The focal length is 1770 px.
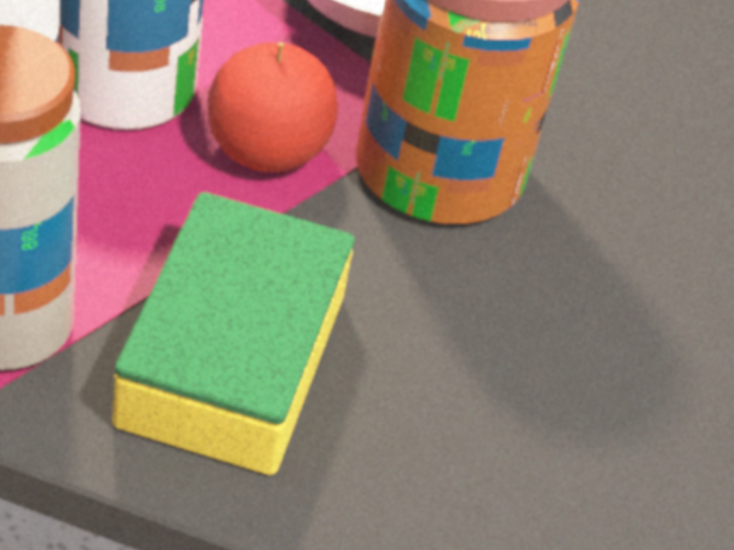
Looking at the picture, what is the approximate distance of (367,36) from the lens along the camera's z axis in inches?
37.49

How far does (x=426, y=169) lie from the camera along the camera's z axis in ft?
2.723

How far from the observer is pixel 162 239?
0.827 meters

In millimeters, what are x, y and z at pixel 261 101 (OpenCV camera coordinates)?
(-49, -81, 826)

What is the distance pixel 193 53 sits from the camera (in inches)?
34.00

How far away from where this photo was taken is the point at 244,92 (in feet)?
2.717

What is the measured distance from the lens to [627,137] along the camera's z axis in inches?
36.42

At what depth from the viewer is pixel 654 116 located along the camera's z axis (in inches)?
36.98

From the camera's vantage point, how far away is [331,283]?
0.767m

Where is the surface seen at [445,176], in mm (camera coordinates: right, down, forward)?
(36, -46, 831)

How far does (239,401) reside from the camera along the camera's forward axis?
0.715 metres
